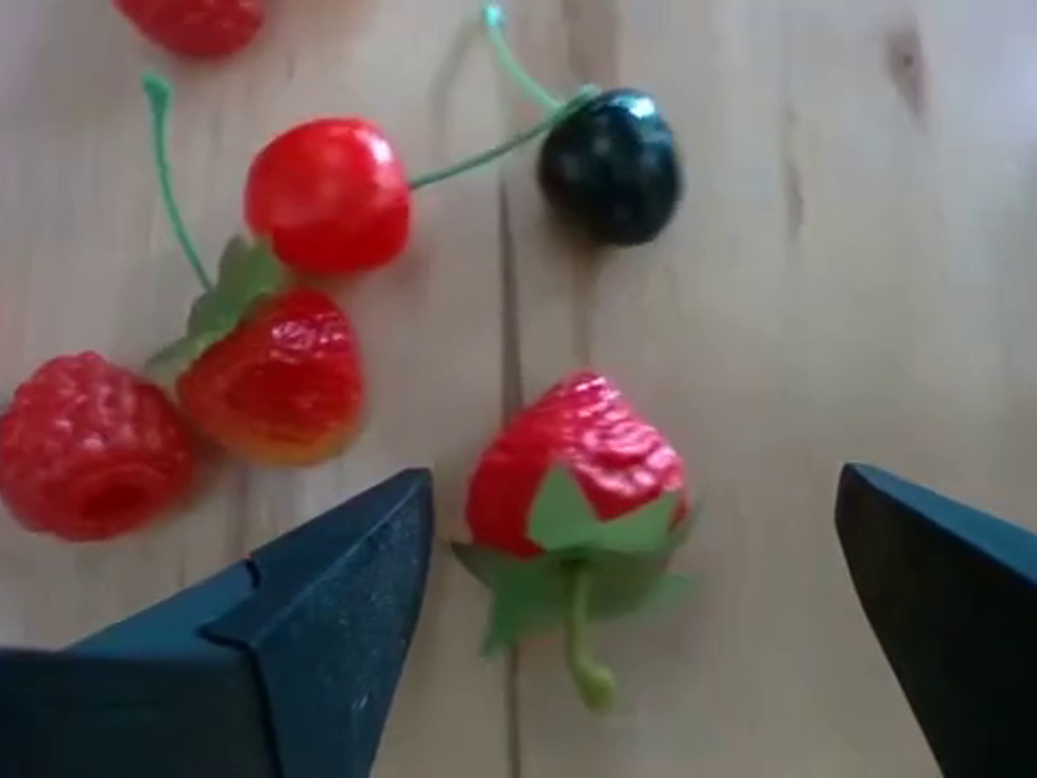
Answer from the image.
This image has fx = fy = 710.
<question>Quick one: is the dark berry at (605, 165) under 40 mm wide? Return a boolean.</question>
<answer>True</answer>
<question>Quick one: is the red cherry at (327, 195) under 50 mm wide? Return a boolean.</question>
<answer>True</answer>
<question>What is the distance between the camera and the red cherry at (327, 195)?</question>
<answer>101 mm.</answer>
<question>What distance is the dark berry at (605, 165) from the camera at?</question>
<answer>110 mm.</answer>
